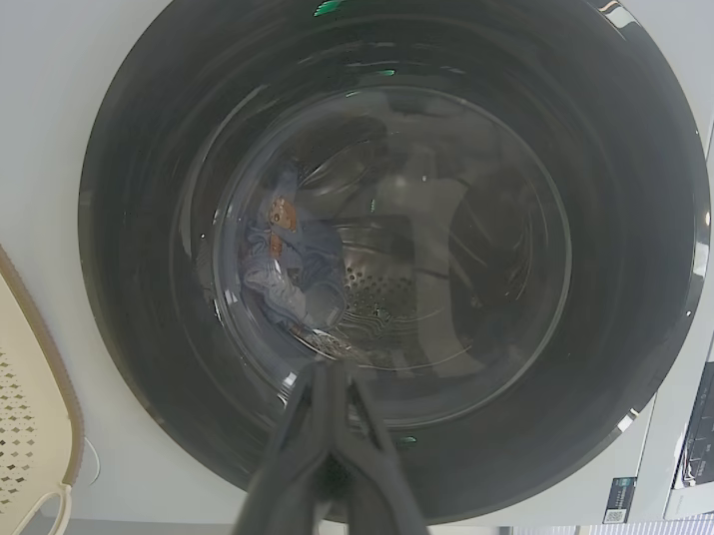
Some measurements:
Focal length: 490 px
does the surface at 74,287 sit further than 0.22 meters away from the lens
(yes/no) Yes.
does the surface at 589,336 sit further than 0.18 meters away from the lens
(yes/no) Yes.
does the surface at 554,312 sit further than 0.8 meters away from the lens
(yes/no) No.
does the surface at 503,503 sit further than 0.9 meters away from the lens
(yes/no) No.
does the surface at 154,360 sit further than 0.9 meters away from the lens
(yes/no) No.
